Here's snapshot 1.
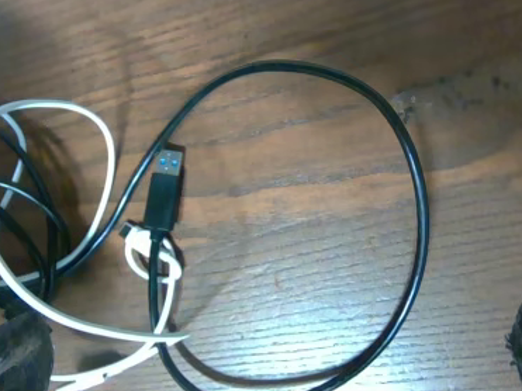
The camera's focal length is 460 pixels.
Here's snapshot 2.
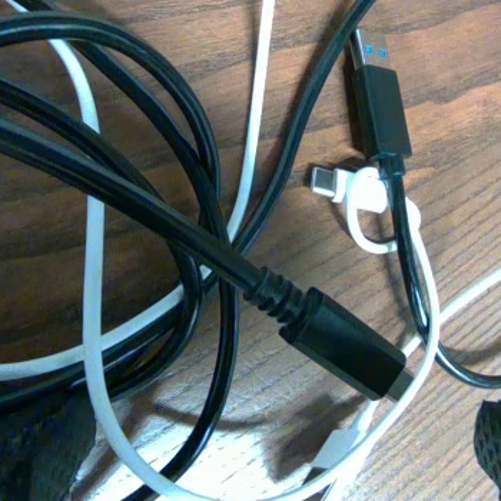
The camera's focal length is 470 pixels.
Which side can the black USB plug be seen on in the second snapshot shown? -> right
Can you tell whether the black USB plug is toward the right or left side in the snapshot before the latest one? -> left
